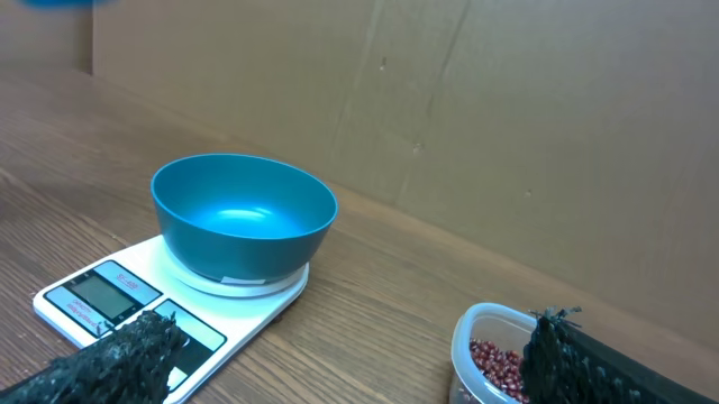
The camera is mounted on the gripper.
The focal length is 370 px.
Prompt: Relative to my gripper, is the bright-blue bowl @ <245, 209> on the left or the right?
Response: I'd say left.

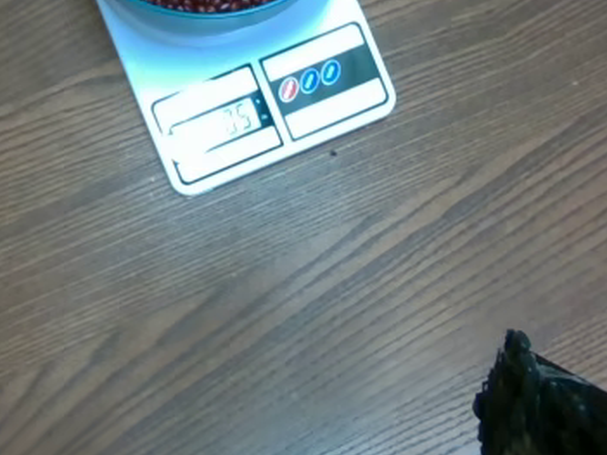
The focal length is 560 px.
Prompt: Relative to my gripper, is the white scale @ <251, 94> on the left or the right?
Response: I'd say right.

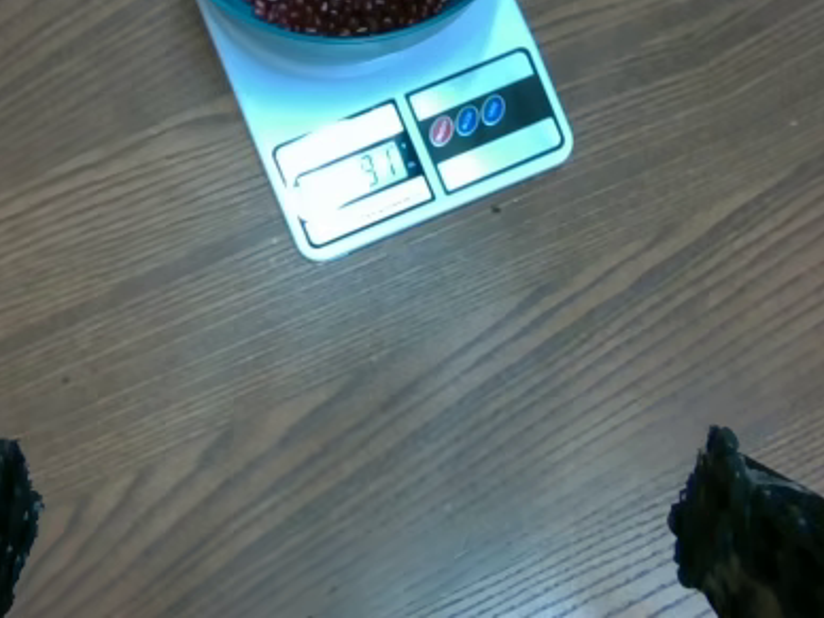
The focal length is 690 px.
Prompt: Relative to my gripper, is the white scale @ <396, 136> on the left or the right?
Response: I'd say right.

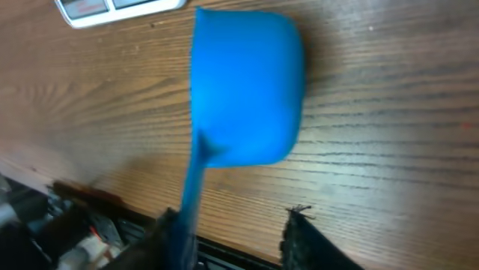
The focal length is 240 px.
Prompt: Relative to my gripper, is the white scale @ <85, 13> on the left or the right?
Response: I'd say left.

